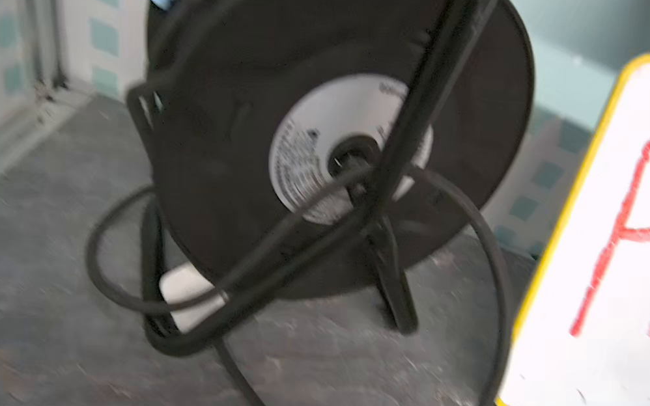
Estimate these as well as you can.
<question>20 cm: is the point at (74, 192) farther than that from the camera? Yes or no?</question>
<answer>yes</answer>
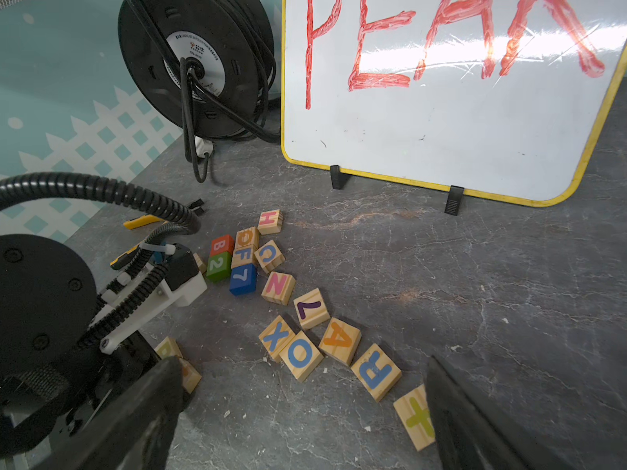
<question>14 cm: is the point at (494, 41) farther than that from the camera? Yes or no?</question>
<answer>yes</answer>
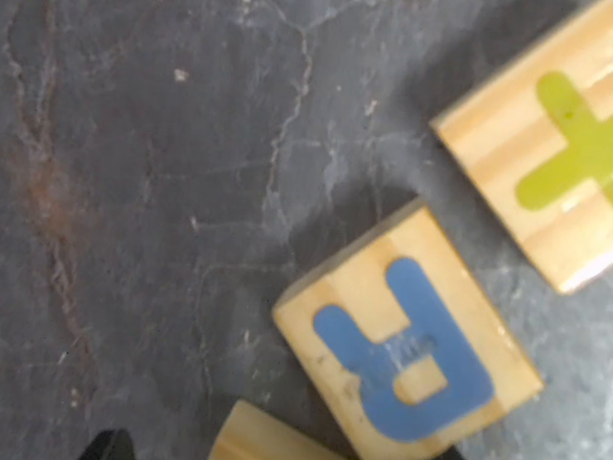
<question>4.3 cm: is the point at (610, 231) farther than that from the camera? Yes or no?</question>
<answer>yes</answer>
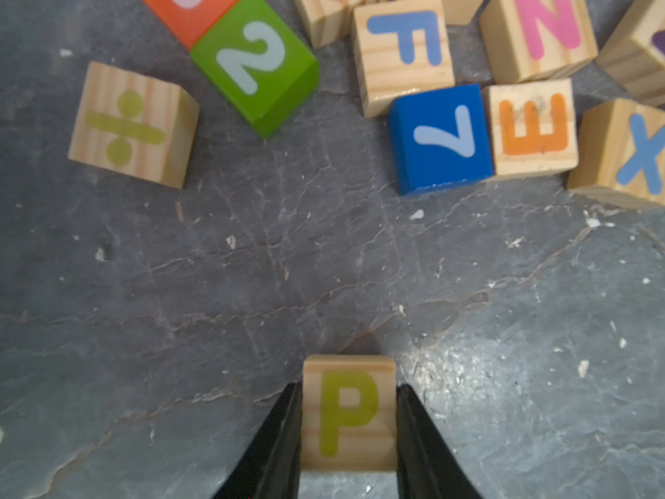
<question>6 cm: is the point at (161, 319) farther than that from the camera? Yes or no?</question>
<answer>yes</answer>
